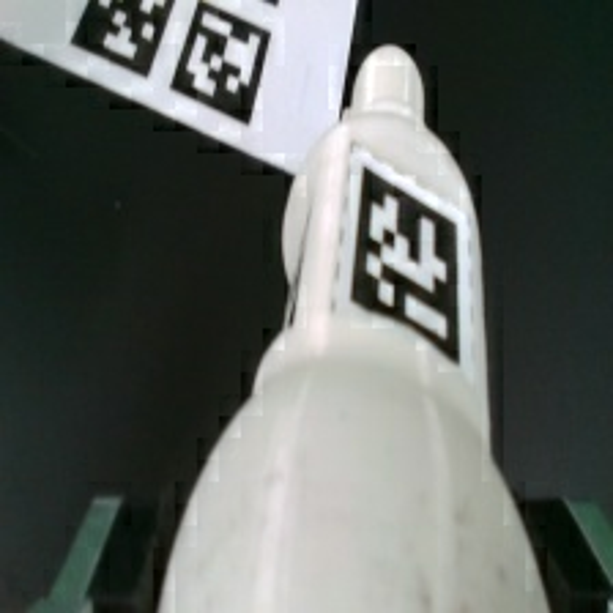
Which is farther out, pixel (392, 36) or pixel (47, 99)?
pixel (392, 36)

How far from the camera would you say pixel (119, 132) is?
around 24 cm

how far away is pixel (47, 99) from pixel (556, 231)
around 29 cm

